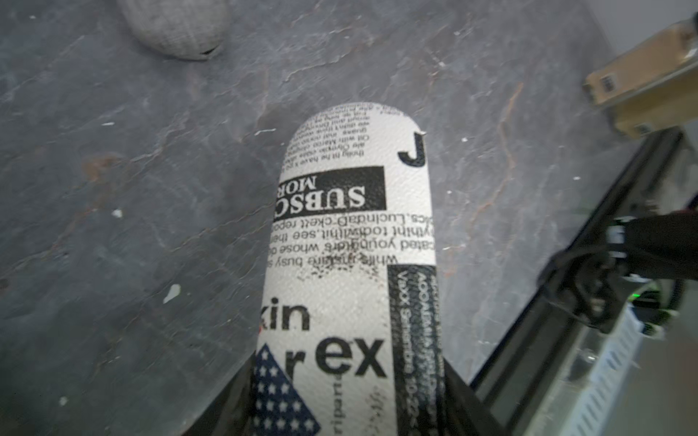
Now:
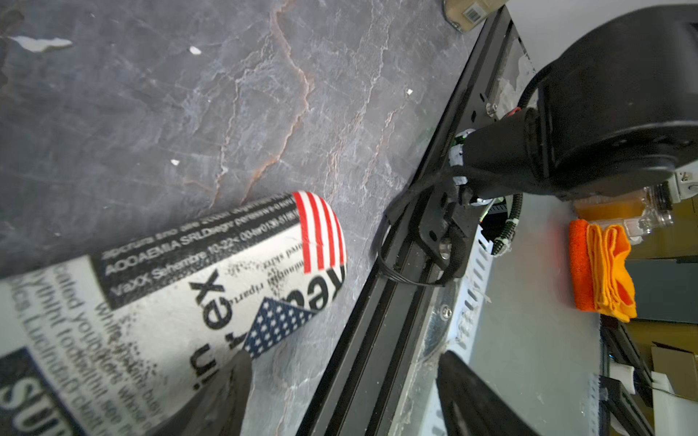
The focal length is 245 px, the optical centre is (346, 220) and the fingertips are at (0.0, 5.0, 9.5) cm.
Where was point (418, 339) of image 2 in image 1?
[563, 363]
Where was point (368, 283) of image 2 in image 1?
[531, 302]
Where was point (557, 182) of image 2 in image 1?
out of view
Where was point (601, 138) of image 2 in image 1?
out of view
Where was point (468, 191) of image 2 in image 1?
[623, 265]
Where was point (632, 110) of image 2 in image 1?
out of view
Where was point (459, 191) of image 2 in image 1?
[615, 262]
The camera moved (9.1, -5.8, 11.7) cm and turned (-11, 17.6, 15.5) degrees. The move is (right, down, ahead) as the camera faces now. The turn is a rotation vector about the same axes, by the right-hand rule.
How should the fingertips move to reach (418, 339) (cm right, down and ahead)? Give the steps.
Match in image 1: (563, 363)
Lens distortion: small
Corrected for the turn = (563, 363) rotated by (11, -17.6, -15.5) degrees = (463, 248)
Disparity in y = 248 - 339 = -91 px
Pixels from centre = 248 - 220 = 28 px
Depth = (focal length · move down - pixels from centre · move ahead) / disparity = (245 · (-5.8) - 28 · 11.7) / (-91) = (-1421 - 327.6) / (-91) = -1748.6 / (-91) = 19.2 cm
Right of the camera ≈ 5.7 cm
Down from the camera ≈ 8.7 cm
Offset = (right, down, depth) - fingertips = (5.7, 8.7, 19.2) - (0.0, 5.0, 9.5) = (5.7, 3.7, 9.7) cm
Would the fingertips close on that exact spot? no
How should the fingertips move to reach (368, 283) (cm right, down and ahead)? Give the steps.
Match in image 1: (531, 302)
Lens distortion: small
Corrected for the turn = (531, 302) rotated by (11, -17.6, -15.5) degrees = (436, 210)
Disparity in y = 210 - 283 = -73 px
Pixels from centre = 210 - 220 = -10 px
Depth = (focal length · move down - pixels from centre · move ahead) / disparity = (245 · (-5.8) - (-10) · 11.7) / (-73) = (-1421 - (-117)) / (-73) = -1304 / (-73) = 17.9 cm
Right of the camera ≈ 1.6 cm
Down from the camera ≈ 4.3 cm
Offset = (right, down, depth) - fingertips = (1.6, 4.3, 17.9) - (0.0, 5.0, 9.5) = (1.6, -0.7, 8.4) cm
Would the fingertips close on that exact spot? no
